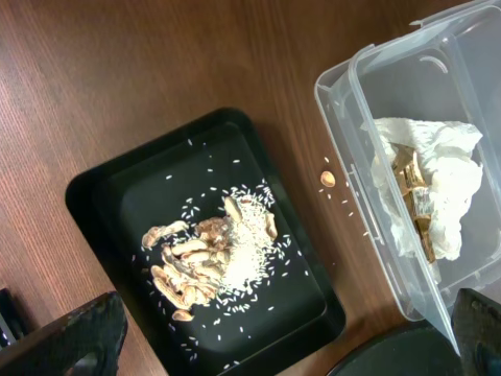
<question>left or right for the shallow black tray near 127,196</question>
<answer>The answer is left.</answer>
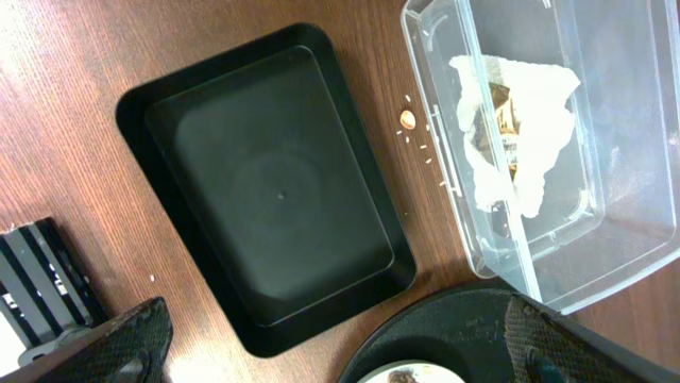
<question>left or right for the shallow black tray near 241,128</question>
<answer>The answer is left.</answer>
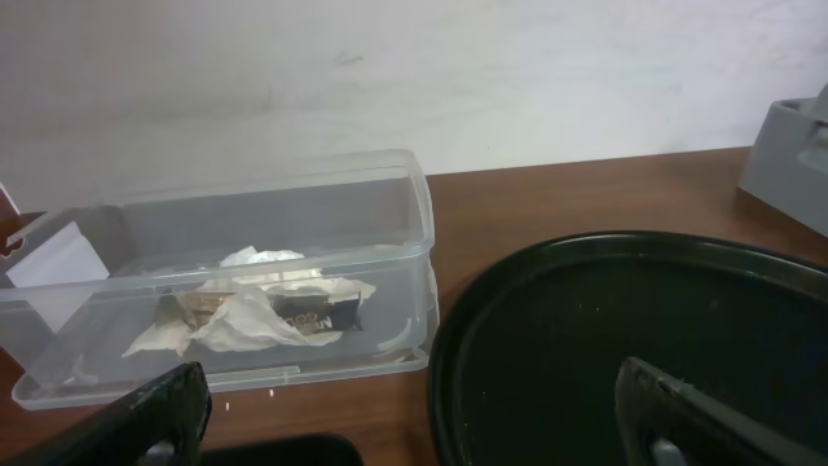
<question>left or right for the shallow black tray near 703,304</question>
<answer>The answer is right.</answer>
